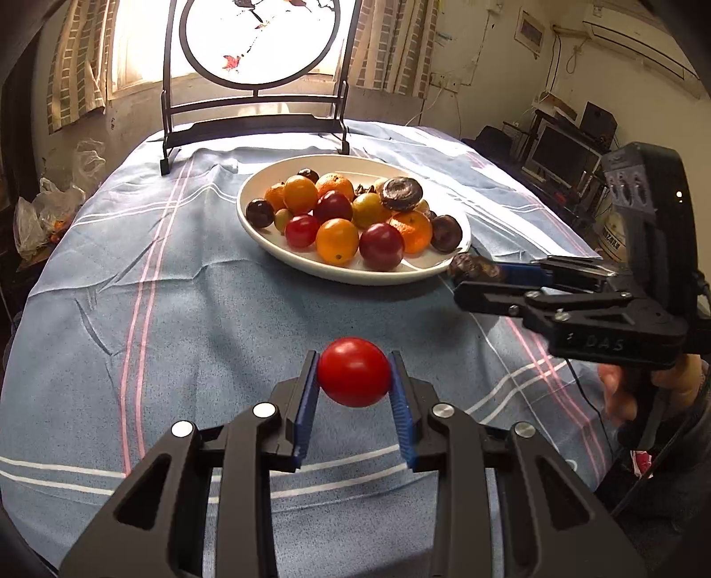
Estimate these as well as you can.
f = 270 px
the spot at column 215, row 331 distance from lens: 0.18 m
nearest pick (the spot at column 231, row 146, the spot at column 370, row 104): the spot at column 231, row 146
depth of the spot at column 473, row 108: 1.18 m
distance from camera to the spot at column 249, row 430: 0.07 m
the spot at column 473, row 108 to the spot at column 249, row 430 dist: 1.71 m
